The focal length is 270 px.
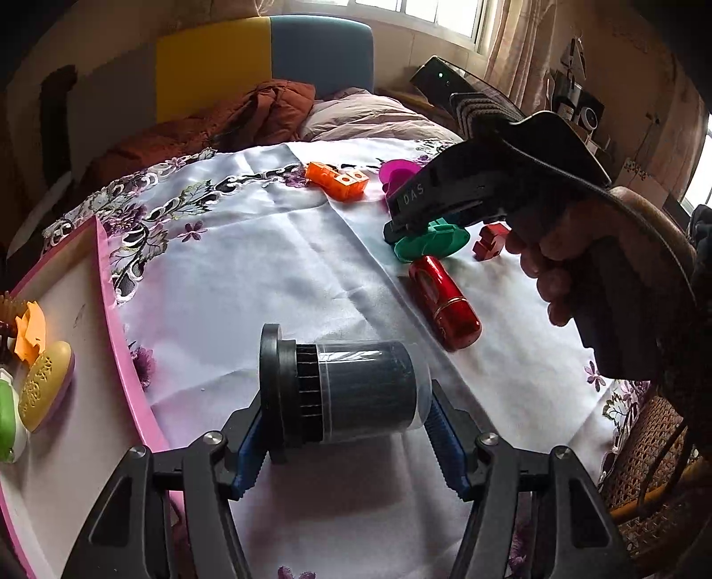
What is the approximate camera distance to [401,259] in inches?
8.19

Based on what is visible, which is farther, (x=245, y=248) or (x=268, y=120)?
(x=268, y=120)

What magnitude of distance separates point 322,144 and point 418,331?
0.35 m

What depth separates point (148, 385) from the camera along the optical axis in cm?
12.4

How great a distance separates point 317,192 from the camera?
26.6 cm

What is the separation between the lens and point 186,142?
0.45 meters

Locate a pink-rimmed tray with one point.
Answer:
[111, 312]

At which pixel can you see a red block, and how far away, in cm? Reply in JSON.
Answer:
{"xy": [490, 241], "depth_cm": 21.7}

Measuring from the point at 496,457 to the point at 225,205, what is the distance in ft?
0.92

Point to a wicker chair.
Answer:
(645, 446)

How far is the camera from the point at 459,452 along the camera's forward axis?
6.8cm

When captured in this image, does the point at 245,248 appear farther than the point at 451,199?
Yes

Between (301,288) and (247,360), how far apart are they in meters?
0.06

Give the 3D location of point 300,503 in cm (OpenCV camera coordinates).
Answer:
(-2.3, 8.7, 10.0)

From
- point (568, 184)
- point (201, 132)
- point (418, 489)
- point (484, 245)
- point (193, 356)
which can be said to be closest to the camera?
point (568, 184)

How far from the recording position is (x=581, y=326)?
101 millimetres

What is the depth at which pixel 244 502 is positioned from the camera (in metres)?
0.10

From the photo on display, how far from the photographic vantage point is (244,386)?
0.13 metres

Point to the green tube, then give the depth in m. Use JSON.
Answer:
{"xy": [427, 241], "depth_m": 0.201}

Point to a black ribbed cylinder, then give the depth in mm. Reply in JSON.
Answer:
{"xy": [356, 392], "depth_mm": 95}

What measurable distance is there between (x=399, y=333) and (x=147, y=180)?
1.258ft

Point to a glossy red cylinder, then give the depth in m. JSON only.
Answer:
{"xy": [445, 303], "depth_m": 0.163}

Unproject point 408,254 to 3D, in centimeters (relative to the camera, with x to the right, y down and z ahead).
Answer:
(4.5, -4.3, 20.4)
